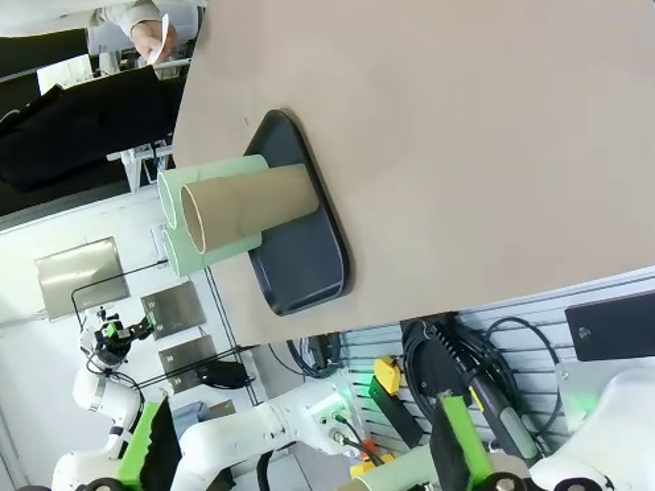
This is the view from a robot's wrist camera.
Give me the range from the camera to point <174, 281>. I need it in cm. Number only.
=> 436.0
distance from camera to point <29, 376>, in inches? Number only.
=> 141.4
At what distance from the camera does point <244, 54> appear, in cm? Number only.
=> 67.6
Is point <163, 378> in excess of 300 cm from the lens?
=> yes
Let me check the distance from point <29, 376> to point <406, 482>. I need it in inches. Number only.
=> 160.7
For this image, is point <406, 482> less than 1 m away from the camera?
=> yes
